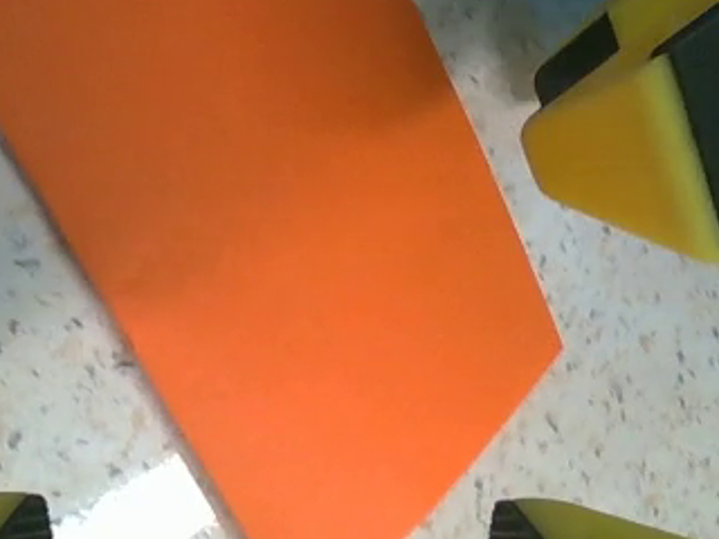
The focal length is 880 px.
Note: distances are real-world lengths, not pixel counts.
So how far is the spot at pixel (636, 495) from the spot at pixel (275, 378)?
Around 0.12 metres.
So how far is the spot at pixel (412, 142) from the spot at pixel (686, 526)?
Around 0.15 metres.
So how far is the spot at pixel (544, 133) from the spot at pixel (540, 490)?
Around 0.10 metres.
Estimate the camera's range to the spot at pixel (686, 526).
Around 0.26 metres.
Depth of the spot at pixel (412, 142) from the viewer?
Around 0.20 metres.
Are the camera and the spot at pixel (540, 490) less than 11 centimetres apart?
No.
